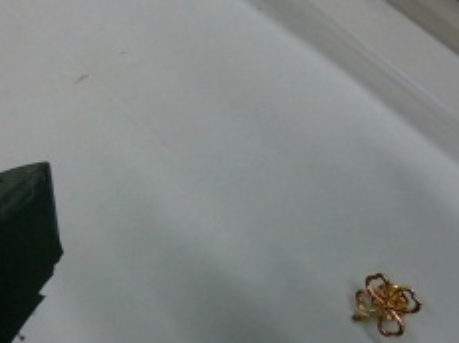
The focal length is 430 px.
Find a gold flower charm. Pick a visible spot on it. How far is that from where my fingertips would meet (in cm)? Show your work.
Where the fingertips would meet: at (263, 177), depth ~ 11.2 cm
Gold flower charm: at (386, 302), depth ~ 13.6 cm
Forward = object depth - fingertip depth = 13.6 - 11.2 = 2.4 cm
Right of the fingertips ~ 4.1 cm
Down from the fingertips ~ 4.1 cm
Total distance = sqrt(forward**2 + right**2 + down**2) = sqrt(2.4**2 + 4.1**2 + 4.1**2) = 6.3 cm
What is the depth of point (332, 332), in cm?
13.5
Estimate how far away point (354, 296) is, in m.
0.14
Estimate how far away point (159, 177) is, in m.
0.15
